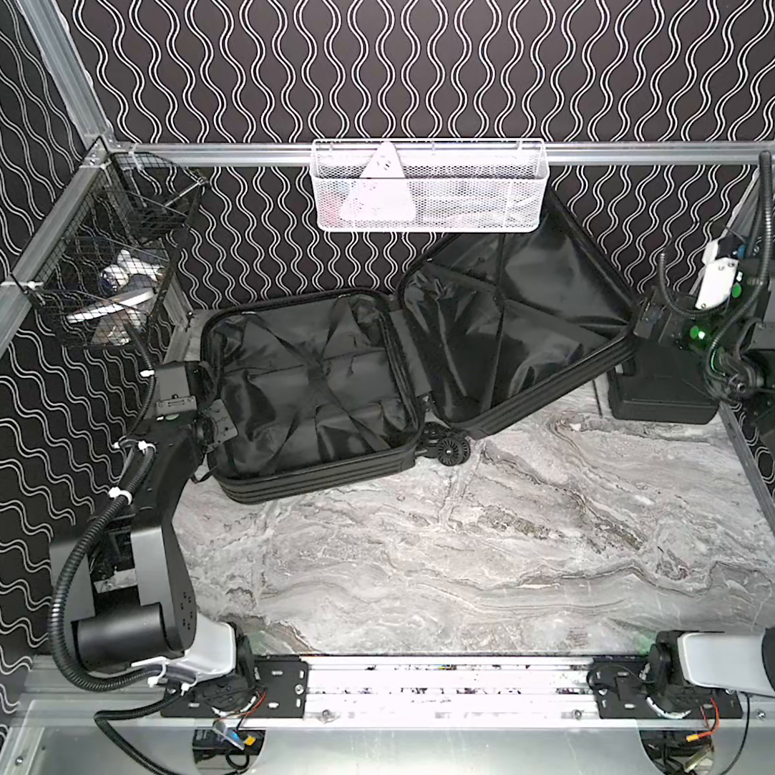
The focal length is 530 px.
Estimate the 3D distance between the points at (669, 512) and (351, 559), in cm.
55.3
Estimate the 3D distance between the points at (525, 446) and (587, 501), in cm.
14.3
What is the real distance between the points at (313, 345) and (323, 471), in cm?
36.2
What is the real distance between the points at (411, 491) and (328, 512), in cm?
15.1
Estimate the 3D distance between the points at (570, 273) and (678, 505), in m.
0.448
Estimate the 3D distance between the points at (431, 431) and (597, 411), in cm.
34.3
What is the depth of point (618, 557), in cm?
87.7
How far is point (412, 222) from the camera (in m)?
0.925
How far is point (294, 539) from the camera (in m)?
0.899
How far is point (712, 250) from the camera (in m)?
0.652
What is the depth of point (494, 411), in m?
0.853
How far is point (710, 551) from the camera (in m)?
0.884
